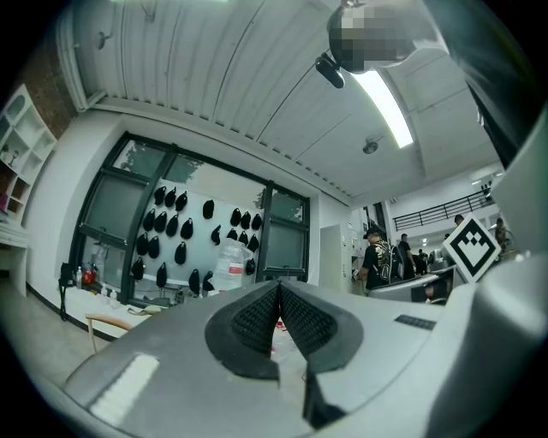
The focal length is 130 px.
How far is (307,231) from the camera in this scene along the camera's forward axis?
94.34 inches

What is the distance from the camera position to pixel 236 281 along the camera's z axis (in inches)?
41.35

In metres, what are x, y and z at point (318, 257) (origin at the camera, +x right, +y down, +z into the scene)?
(0.714, 0.677, 2.056)

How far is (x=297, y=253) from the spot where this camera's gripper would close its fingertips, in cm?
221.1

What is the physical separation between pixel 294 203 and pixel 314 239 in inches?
31.63

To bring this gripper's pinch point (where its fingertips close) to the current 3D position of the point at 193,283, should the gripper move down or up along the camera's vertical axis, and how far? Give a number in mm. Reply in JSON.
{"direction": "down", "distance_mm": 715}

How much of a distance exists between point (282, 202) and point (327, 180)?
1078 mm

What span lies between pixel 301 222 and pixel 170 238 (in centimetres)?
214.3

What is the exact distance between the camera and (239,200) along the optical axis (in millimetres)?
1915

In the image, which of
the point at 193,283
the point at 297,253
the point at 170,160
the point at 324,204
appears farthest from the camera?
the point at 324,204

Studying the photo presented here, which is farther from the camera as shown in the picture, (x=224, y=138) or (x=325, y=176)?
(x=325, y=176)

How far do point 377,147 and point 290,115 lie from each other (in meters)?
1.109

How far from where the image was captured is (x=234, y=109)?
1.301 metres

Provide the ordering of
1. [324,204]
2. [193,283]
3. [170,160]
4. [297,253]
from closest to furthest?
[193,283], [170,160], [297,253], [324,204]

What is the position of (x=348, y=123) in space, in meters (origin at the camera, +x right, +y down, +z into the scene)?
(0.934, -1.215, 1.318)

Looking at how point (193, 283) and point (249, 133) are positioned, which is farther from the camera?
point (249, 133)

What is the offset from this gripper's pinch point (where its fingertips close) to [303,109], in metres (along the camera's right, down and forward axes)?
(0.328, -1.348, 1.156)

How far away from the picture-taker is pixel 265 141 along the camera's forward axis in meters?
1.790

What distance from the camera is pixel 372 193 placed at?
256.0 cm

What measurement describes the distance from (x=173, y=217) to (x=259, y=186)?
1.388 meters

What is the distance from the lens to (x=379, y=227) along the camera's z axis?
5052mm

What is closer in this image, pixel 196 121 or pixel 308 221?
pixel 196 121

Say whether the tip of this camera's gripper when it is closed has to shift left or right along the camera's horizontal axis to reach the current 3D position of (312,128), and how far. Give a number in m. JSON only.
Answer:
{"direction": "right", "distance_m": 0.493}

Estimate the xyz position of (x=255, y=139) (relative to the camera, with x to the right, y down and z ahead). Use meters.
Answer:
(-0.299, -1.187, 1.758)

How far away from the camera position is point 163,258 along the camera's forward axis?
1.210 meters

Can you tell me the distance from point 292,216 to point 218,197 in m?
1.340

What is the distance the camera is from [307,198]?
8.745 ft
